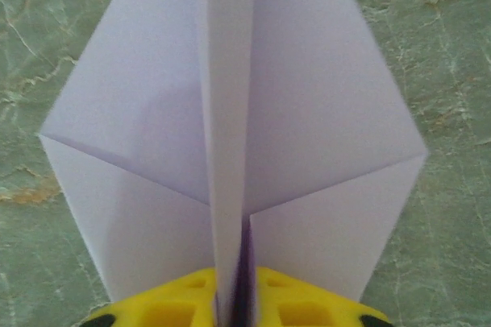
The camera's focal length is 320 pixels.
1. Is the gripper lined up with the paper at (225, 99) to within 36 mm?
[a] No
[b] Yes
[a] No
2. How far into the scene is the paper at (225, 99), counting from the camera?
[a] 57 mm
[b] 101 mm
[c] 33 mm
[b] 101 mm
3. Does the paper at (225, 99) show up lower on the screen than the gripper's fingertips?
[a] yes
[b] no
[b] no
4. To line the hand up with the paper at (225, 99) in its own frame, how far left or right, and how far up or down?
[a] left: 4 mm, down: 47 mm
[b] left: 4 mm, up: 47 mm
[b] left: 4 mm, up: 47 mm
